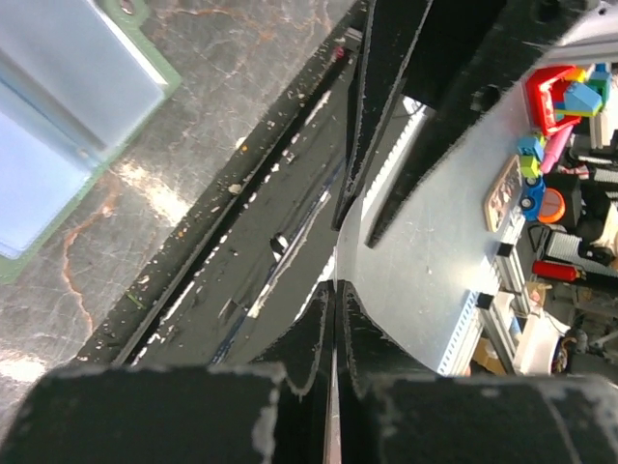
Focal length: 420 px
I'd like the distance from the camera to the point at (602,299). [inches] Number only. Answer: 152.3
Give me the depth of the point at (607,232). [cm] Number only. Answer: 315.8
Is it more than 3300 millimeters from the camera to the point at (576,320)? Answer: Yep
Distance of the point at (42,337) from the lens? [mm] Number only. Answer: 251
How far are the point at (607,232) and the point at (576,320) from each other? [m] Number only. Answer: 1.455
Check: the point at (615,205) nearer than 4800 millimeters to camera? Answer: Yep
